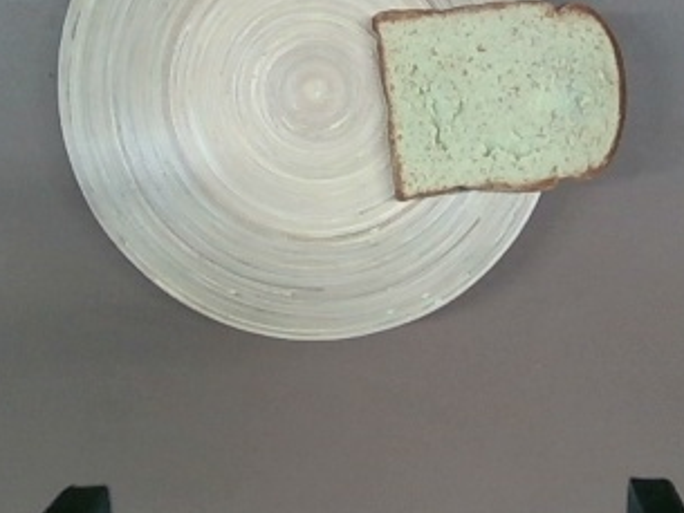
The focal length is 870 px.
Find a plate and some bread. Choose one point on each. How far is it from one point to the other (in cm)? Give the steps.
Plate: pixel (220, 81), depth ≈ 54.8 cm
Bread: pixel (503, 92), depth ≈ 50.6 cm
Gap across the image ≈ 17.5 cm
Depth gap = 54.8 - 50.6 = 4.2 cm
Straight-line distance = √(gap across the image² + depth gap²) = √(17.5² + 4.2²) = 18.0 cm
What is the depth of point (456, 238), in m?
0.545
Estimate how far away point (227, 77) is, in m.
0.548
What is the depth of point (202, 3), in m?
0.535
